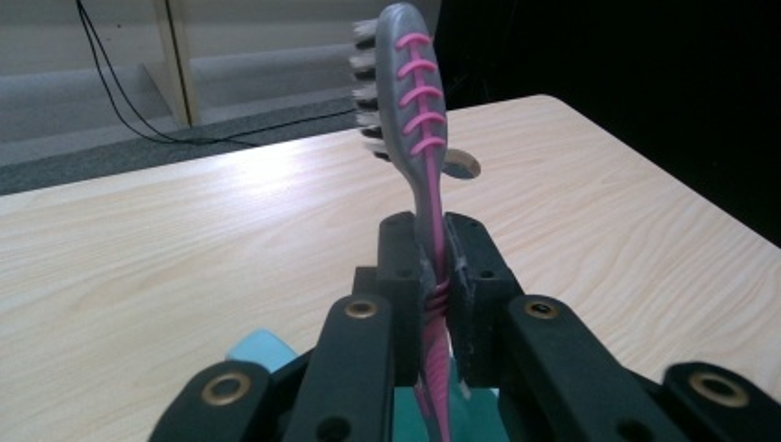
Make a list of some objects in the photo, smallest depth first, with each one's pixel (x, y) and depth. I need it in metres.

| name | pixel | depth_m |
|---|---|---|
| light blue object | [264, 348] | 0.226 |
| black cable | [89, 28] | 1.048 |

